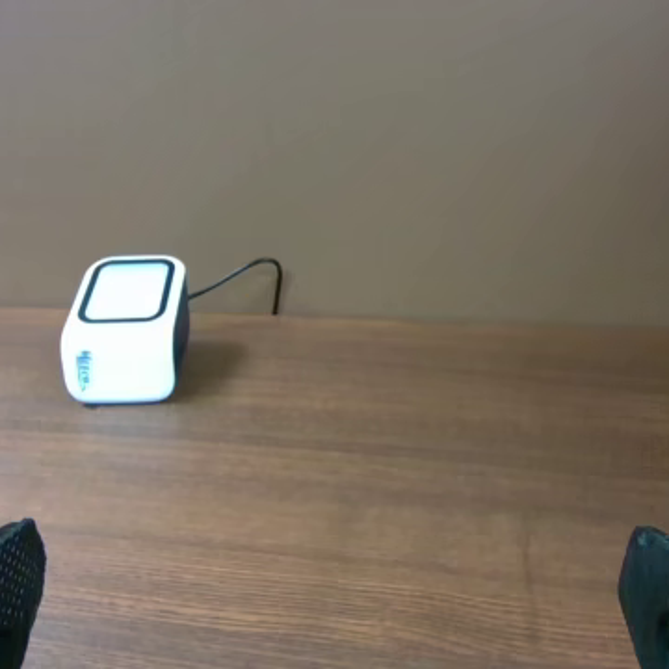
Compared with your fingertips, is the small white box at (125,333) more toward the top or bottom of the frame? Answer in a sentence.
The small white box at (125,333) is closer to the top edge than the fingertips.
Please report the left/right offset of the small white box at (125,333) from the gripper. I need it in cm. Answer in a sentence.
Centering the tool tip on the small white box calls for a sideways translation of 16.5 cm to the left.
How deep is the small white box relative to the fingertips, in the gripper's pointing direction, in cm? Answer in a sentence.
Along where the gripper points, the separation between its tips and the small white box is 35.6 cm.
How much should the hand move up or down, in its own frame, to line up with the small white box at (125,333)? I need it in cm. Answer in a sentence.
For the arm to point straight at the small white box at (125,333), its up/down shift in the gripper frame is 12.6 cm down.
